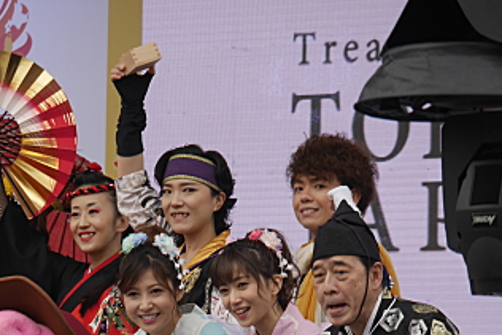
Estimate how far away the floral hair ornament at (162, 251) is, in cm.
1745.0
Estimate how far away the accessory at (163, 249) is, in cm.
1745.0
